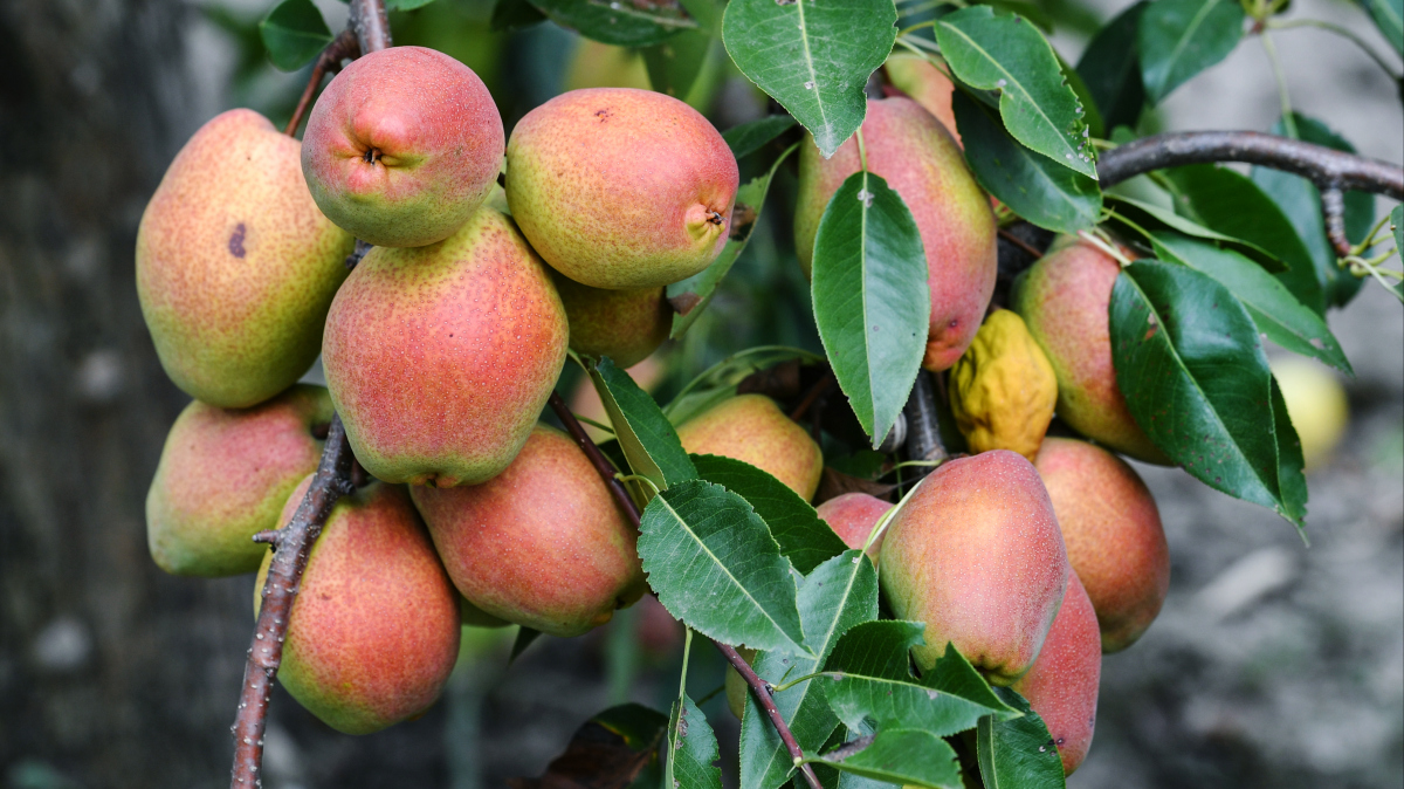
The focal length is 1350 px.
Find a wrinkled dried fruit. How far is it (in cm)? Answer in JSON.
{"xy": [1003, 388], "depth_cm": 39.5}
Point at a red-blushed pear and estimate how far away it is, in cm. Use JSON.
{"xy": [238, 265], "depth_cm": 37.8}
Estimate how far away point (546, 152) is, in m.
0.338
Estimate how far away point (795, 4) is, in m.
0.364
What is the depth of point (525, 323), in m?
0.335
